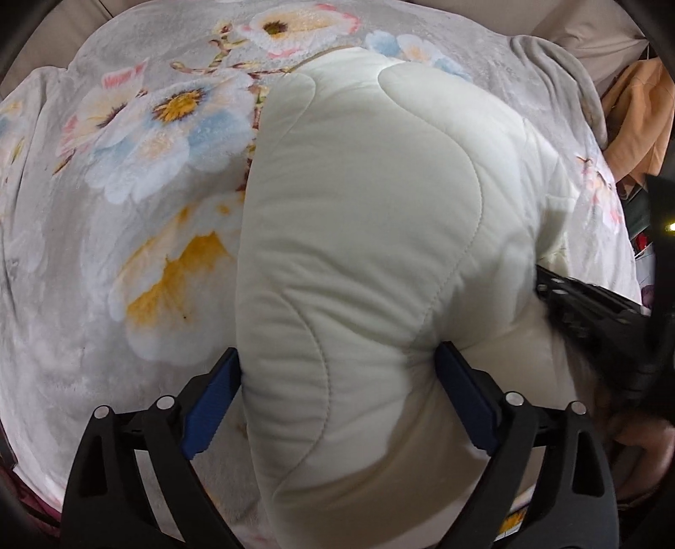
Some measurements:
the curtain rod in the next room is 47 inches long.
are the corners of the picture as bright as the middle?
no, the corners are darker than the middle.
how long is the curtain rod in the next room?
it's 47 inches long.
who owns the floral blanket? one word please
unknown
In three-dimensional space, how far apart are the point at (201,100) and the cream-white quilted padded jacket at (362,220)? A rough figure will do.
Roughly 29 cm.
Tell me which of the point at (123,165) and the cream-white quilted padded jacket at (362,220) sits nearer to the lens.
The cream-white quilted padded jacket at (362,220).
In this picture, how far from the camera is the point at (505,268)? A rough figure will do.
Roughly 10 cm.
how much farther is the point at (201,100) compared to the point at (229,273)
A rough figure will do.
Roughly 5 cm.
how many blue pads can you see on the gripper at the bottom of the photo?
two blue pads
